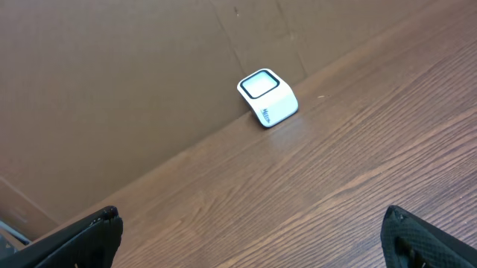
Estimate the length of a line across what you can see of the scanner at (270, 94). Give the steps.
Physical span: about 9.0 cm
Endpoints: (251, 107), (287, 84)
Span in the image = sqrt((287 - 251)^2 + (107 - 84)^2) = 43 px
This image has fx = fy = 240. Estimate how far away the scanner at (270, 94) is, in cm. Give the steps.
Depth = focal length * physical span / span in the image = 240 * 9.0 / 43 = 50.2 cm
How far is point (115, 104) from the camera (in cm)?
57.6
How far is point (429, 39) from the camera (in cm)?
50.0
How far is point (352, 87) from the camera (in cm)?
49.1
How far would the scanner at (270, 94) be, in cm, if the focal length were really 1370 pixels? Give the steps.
Depth = focal length * physical span / span in the image = 1370 * 9.0 / 43 = 286.7 cm
